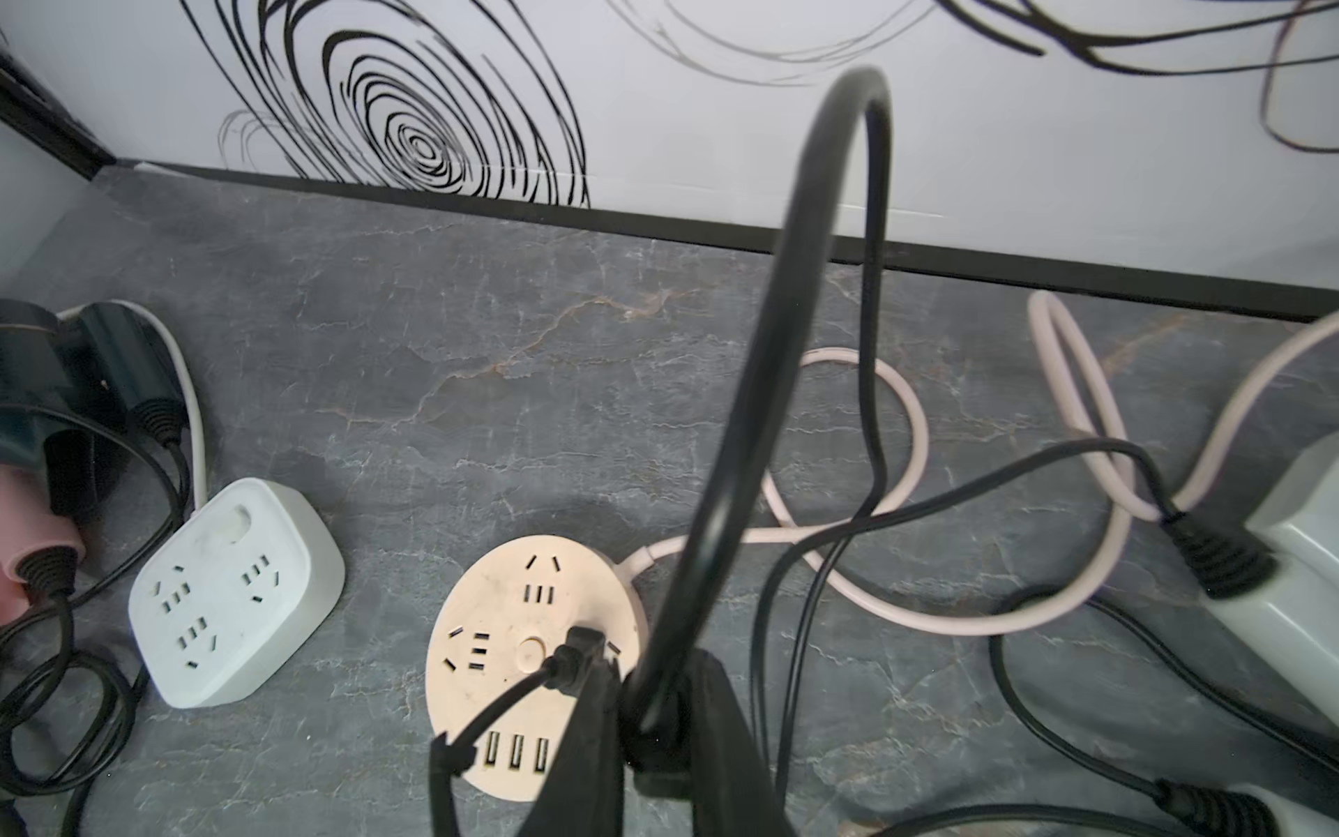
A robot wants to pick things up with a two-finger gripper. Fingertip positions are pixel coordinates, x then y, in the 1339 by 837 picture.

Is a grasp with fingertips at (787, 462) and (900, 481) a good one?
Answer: No

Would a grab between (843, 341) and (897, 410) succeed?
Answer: Yes

